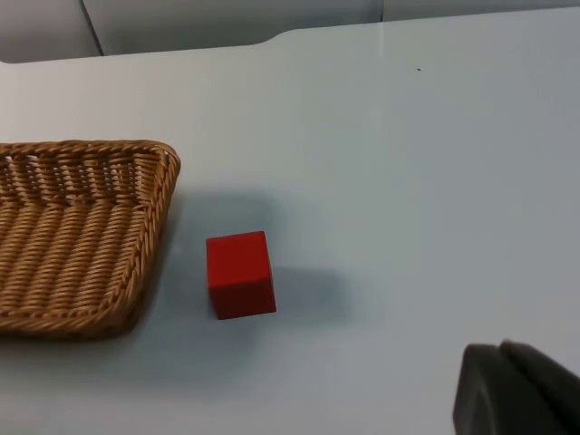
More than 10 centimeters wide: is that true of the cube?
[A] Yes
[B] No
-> B
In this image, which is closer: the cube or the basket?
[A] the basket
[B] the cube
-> B
